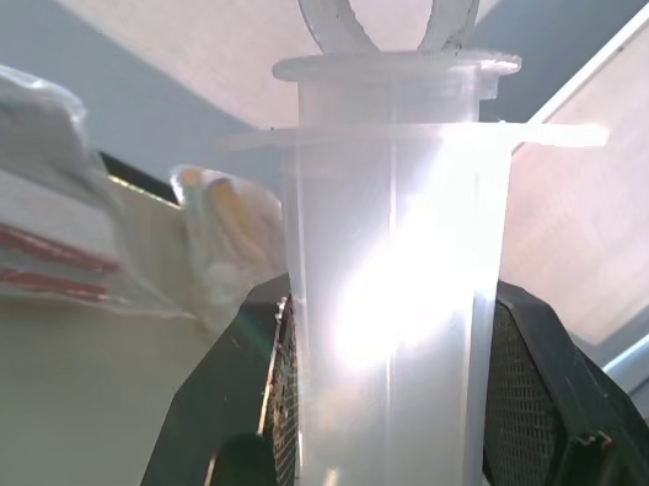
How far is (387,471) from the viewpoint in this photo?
0.081 meters

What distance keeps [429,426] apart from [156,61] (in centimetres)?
81.5

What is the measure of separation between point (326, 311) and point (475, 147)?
0.034 metres

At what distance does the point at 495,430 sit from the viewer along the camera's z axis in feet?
0.244

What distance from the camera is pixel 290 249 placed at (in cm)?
7.9

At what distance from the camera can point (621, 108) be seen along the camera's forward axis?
101.9cm

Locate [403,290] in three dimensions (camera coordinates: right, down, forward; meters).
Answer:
(0.012, 0.007, 0.074)

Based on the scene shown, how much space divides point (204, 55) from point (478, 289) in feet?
2.688

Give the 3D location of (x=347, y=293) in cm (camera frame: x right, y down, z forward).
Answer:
(0.4, 0.8, 7.6)

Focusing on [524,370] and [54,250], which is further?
[54,250]

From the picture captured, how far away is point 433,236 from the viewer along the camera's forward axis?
7.2 centimetres

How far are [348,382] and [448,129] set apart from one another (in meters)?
0.042

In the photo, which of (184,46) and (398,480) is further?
(184,46)

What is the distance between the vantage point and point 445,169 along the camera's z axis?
69mm

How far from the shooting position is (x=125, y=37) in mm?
732

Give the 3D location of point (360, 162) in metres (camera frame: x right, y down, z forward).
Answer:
(0.005, -0.012, 0.071)

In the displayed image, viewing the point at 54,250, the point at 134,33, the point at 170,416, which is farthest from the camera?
the point at 134,33

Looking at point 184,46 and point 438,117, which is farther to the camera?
point 184,46

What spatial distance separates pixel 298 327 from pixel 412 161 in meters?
0.032

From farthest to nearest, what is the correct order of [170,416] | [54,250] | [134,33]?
[134,33] > [54,250] > [170,416]

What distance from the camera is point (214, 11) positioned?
764 mm

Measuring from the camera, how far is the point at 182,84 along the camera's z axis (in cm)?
81.3
